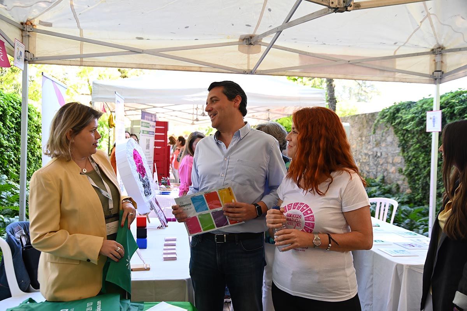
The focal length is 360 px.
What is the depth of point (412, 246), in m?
3.047
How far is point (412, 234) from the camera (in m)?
3.482
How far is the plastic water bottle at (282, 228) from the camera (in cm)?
164.6
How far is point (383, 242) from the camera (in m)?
3.137
